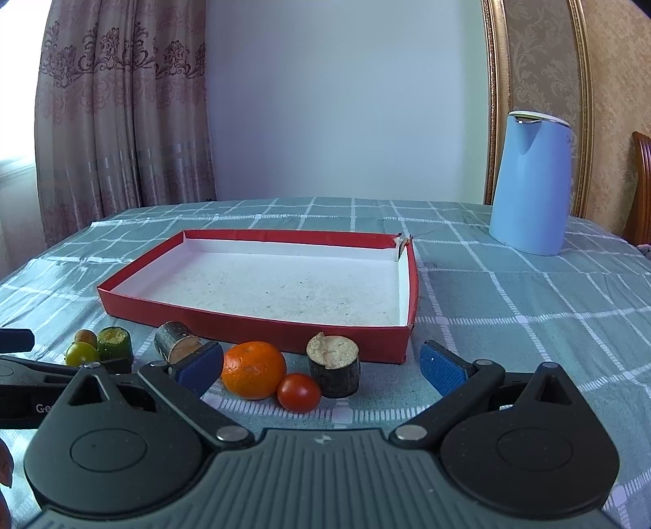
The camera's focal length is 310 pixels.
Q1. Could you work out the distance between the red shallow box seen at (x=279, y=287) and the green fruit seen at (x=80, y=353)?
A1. 21.9 centimetres

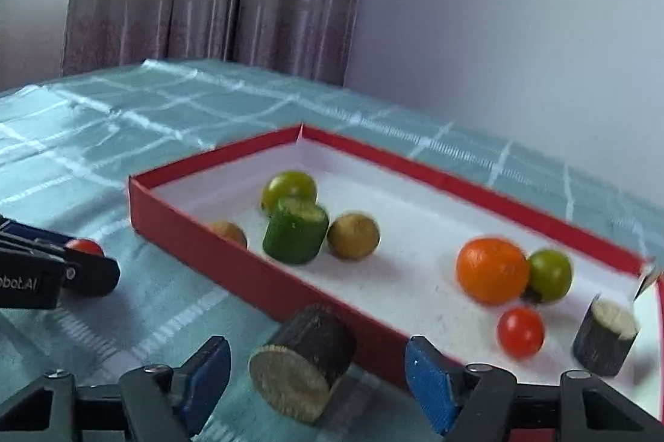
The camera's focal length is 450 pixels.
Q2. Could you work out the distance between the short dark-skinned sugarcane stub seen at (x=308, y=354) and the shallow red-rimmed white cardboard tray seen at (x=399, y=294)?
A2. 10.7 centimetres

